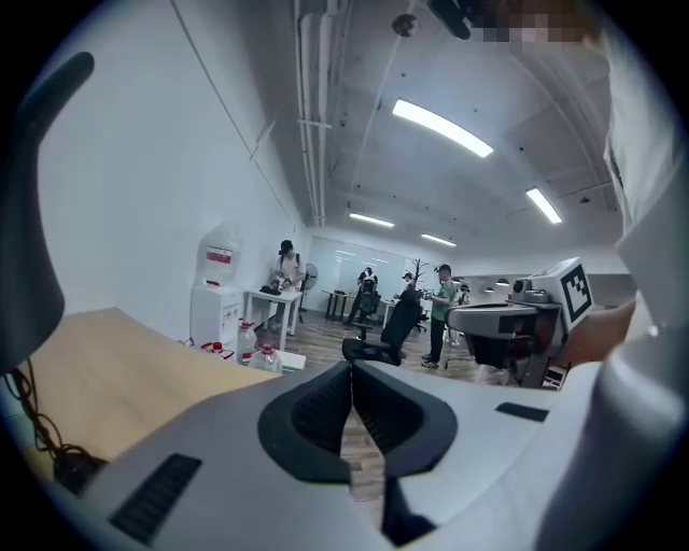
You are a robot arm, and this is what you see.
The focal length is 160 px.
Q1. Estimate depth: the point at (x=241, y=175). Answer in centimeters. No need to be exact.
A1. 122 centimeters

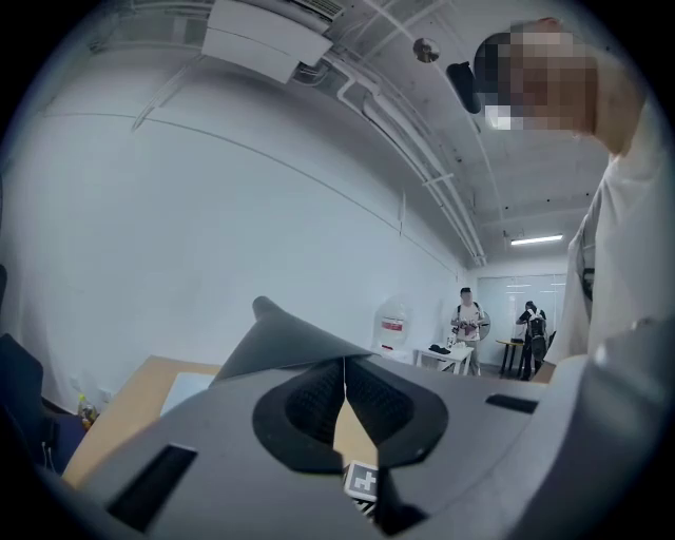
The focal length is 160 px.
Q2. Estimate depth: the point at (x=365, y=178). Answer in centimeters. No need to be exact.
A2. 149 centimeters

